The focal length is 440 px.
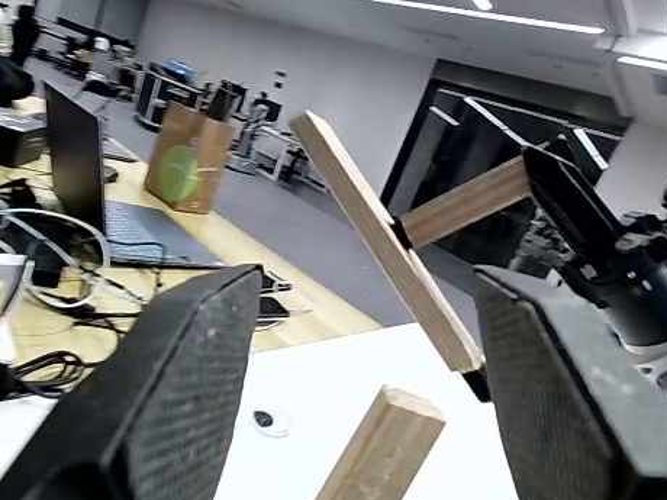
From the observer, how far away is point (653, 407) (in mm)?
51

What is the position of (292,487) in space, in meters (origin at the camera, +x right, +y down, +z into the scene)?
(-0.042, 0.243, 0.446)

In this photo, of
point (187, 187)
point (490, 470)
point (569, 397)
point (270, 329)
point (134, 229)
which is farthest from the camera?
point (187, 187)

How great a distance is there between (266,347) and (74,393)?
2.181ft

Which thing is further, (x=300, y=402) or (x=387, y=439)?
(x=300, y=402)

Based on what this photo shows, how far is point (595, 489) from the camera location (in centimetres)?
4.9

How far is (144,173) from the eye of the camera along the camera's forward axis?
1493 millimetres

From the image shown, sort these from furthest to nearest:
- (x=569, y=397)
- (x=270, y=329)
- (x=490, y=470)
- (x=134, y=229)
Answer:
(x=134, y=229), (x=270, y=329), (x=490, y=470), (x=569, y=397)

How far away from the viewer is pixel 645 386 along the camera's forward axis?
2.14 inches

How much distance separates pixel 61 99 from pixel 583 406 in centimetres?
104.3

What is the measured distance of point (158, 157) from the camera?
4.514 feet

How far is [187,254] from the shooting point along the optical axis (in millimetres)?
941

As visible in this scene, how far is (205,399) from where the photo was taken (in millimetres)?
73

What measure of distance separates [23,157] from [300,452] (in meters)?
1.042

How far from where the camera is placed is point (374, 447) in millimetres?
220

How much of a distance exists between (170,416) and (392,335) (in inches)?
33.97

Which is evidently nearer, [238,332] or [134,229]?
[238,332]

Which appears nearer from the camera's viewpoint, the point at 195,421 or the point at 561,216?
the point at 195,421

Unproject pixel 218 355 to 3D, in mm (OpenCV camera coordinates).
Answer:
(-20, 18, 78)

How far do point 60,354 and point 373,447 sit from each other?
447 millimetres

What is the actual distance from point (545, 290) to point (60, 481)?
7.3 centimetres

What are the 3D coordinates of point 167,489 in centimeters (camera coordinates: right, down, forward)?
(-2.3, 3.3, 6.2)

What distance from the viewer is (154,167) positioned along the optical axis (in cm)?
138.4
